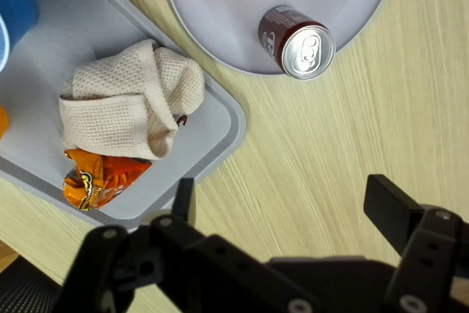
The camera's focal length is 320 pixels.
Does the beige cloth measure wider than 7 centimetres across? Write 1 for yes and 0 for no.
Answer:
1
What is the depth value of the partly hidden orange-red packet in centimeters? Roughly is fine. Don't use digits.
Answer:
forty-one centimetres
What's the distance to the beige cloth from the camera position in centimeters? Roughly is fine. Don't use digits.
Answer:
thirty-five centimetres
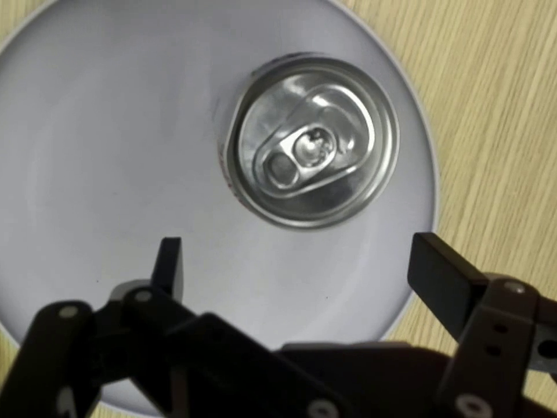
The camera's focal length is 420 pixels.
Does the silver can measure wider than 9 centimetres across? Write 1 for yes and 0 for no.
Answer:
0
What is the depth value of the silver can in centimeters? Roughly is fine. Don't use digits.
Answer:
thirteen centimetres
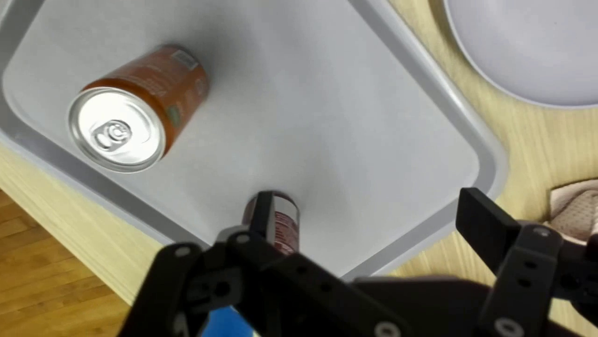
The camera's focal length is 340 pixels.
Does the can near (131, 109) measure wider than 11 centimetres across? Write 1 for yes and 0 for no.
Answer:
0
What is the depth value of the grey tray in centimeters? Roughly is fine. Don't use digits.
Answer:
thirty centimetres
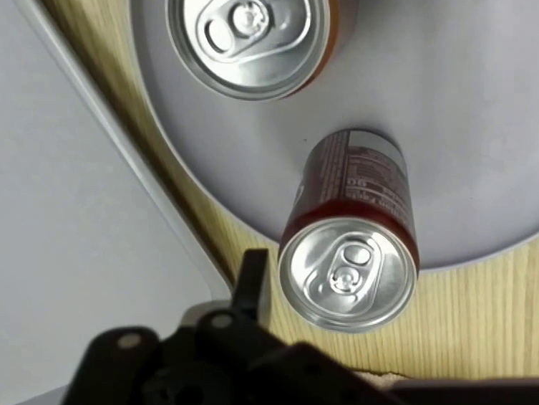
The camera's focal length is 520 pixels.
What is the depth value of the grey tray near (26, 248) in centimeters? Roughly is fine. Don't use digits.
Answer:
thirty-four centimetres
